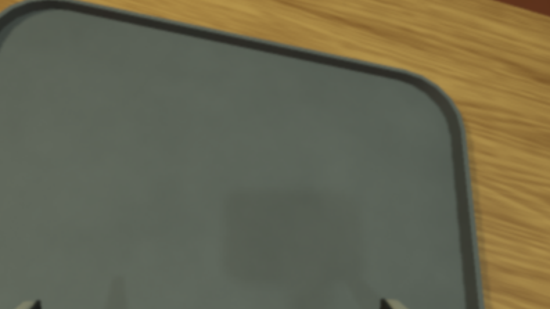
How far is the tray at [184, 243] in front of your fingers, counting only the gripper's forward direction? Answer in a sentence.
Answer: In the gripper's forward direction, the gap from the tips to the tray measures 84 millimetres.
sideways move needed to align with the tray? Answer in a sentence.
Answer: Compared with the fingertips, the tray sits off to the side by 13 millimetres to the left.
